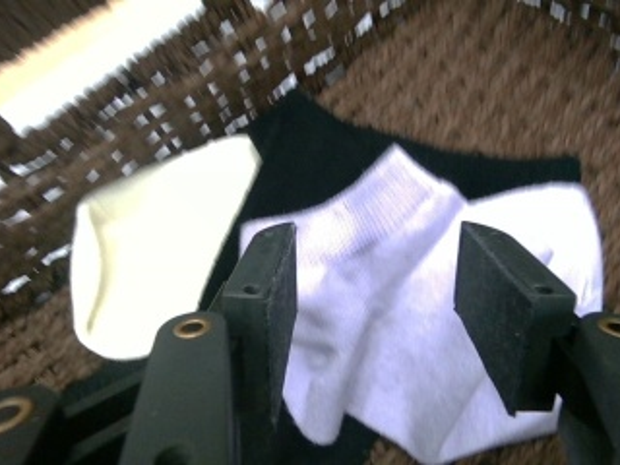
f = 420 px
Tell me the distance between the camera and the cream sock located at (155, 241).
The distance between the lens and the cream sock located at (155, 241) is 6.8 in.
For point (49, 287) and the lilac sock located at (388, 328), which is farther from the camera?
Of point (49, 287) and the lilac sock located at (388, 328), the one with the larger depth is point (49, 287).
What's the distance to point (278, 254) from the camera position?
From the viewpoint of this photo, point (278, 254) is 3.5 in away.
